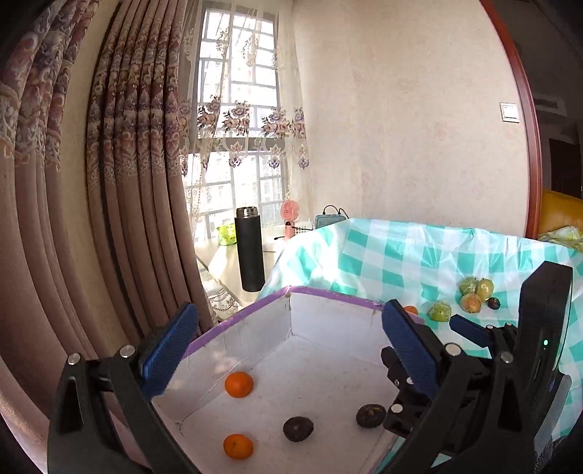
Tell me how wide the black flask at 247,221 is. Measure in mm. approximately 61mm
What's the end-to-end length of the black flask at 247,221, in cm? approximately 21.7cm
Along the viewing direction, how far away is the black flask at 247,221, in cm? approximately 53.0cm
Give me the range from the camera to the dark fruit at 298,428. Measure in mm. approximately 207mm
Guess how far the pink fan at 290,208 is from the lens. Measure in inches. approximately 36.3in
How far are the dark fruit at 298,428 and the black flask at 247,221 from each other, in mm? approximately 442mm
